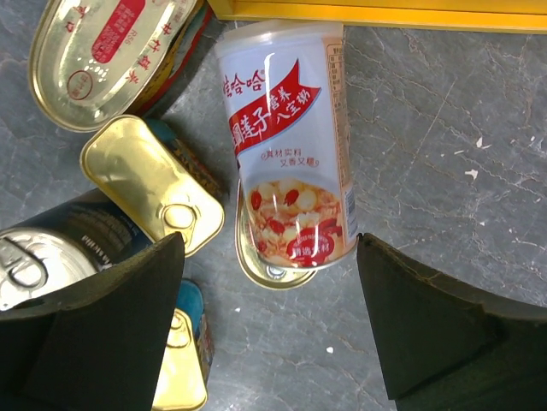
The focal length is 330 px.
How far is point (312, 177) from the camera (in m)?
0.163
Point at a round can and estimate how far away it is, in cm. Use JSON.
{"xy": [282, 68], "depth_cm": 14.5}
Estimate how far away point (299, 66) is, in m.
0.145
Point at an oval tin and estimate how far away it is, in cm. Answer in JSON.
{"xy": [124, 158], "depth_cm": 21.8}
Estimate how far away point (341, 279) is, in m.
0.299
